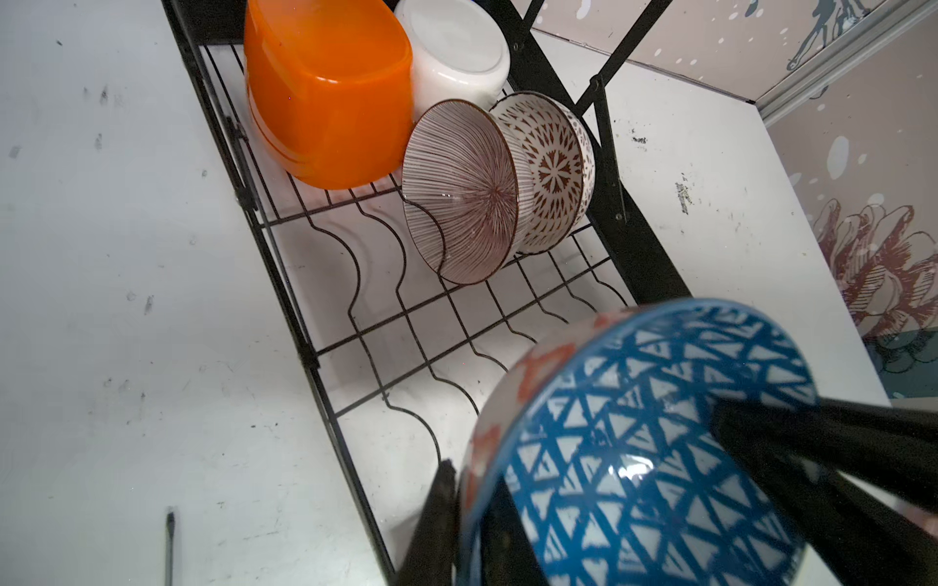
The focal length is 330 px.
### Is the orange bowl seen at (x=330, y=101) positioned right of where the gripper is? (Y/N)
N.

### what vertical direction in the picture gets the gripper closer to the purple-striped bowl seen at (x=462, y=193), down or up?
Up.

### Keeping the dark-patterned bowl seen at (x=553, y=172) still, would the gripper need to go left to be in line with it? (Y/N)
N.

